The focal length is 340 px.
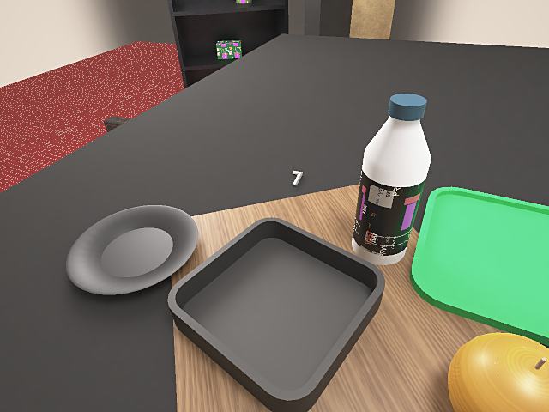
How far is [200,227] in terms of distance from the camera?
43.9 centimetres

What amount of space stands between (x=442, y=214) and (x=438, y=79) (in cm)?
56.5

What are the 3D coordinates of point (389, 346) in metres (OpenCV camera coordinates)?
(0.101, 0.124, 0.303)

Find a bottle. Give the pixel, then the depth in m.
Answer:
(392, 183), 0.314 m

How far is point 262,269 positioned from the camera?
37.6 centimetres

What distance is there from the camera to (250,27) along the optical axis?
6.051ft

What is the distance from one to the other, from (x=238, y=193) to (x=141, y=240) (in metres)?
0.148

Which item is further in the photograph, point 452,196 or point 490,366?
point 452,196

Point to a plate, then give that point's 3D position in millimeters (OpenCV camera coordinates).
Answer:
(132,250), at (-168, 52, 405)

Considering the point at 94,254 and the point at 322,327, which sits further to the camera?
the point at 94,254

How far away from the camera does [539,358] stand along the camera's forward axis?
0.216 m

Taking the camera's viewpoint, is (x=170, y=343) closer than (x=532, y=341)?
No

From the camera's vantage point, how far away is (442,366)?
0.288 m

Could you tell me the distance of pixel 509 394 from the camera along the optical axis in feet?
0.675

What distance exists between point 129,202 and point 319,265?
288mm

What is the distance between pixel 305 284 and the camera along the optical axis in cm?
35.7

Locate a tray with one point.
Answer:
[278, 311]

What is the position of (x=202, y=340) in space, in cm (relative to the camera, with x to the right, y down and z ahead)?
(-6.1, 11.3, 29.0)

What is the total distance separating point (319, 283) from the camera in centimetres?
35.8

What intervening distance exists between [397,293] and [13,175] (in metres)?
2.802
